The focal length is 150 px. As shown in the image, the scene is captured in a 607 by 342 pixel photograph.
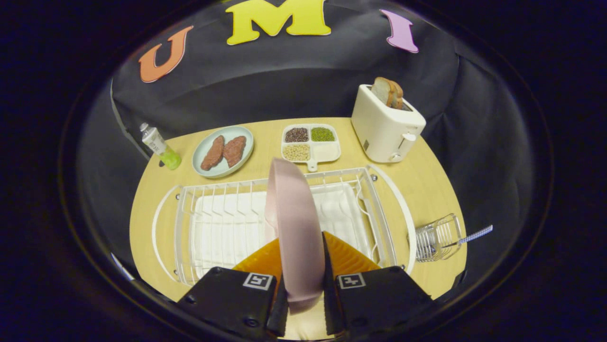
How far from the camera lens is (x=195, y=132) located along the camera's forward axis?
547 millimetres

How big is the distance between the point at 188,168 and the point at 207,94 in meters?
0.332

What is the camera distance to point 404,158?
0.421m

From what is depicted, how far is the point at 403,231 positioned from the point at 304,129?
1.477 feet

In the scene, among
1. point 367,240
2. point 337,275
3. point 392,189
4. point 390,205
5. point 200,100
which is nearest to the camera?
point 337,275

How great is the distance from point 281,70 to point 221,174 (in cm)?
44.1

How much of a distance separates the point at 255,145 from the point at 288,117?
0.237 meters

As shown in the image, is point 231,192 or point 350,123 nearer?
point 231,192

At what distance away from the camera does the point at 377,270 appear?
0.064 metres

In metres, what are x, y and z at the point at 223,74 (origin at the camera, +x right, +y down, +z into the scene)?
(-0.304, -0.410, 0.360)

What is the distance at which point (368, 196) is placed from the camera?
33.5 cm

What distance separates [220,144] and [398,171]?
55.6 cm

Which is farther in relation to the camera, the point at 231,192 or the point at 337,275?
the point at 231,192

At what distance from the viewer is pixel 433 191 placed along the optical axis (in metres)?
0.348

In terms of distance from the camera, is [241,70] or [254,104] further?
[254,104]

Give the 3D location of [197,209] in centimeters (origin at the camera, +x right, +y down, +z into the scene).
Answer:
(-28.1, 10.2, 30.6)

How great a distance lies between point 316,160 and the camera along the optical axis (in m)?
0.397

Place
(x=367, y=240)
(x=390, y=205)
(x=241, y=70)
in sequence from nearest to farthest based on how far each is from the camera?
(x=367, y=240)
(x=390, y=205)
(x=241, y=70)

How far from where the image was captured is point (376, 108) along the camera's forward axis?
0.309 m

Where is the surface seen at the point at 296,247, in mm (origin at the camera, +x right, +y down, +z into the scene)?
(-7, 51, 82)

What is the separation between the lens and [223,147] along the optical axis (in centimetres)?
42.8

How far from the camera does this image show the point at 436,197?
336 millimetres

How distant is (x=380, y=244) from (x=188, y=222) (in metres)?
0.464
